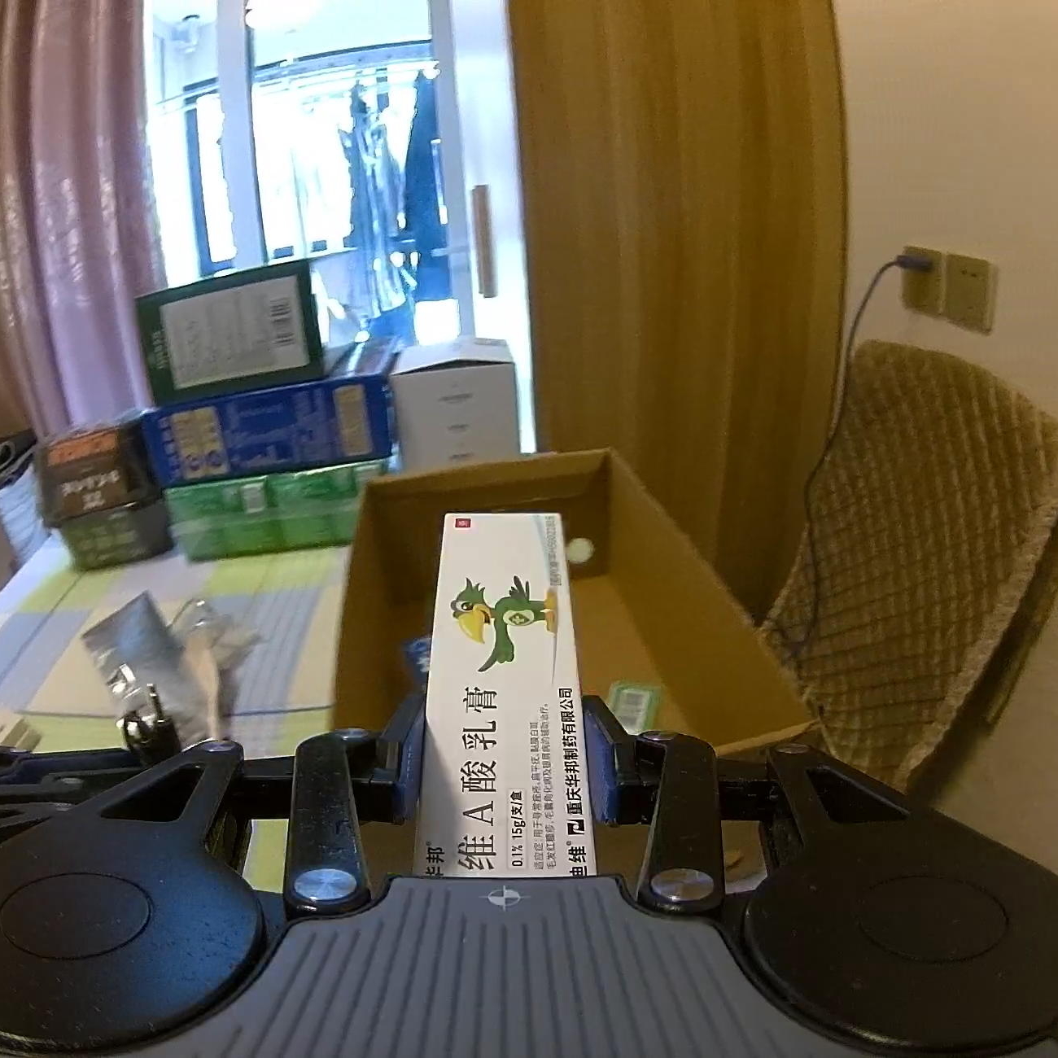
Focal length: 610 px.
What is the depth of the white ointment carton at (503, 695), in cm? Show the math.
Real size ≈ 3.5 cm
Edges: (426, 695), (580, 695)
Size in pixels = 580 - 426 = 154 px
Distance = focal length · real size / size in pixels = 610 · 3.5 / 154 = 13.9 cm
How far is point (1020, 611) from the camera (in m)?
0.502
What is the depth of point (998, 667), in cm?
55.0
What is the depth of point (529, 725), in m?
0.131
